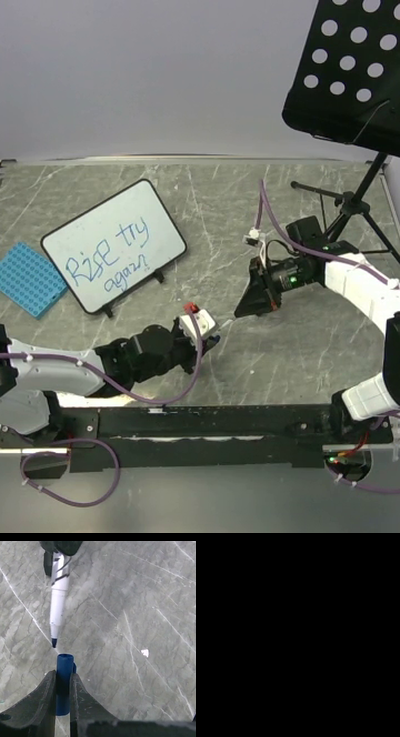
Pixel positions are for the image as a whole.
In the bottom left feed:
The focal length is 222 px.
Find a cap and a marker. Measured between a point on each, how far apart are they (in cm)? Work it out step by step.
Cap: at (64, 664), depth ≈ 14.1 cm
Marker: at (58, 599), depth ≈ 12.6 cm
Offset across the image ≈ 3.7 cm
Depth offset = 14.1 - 12.6 = 1.5 cm
Total distance = √(offset across the image² + depth offset²) = √(3.7² + 1.5²) = 4.0 cm
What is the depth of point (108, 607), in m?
0.256
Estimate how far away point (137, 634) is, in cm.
24.6
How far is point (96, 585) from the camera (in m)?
0.266
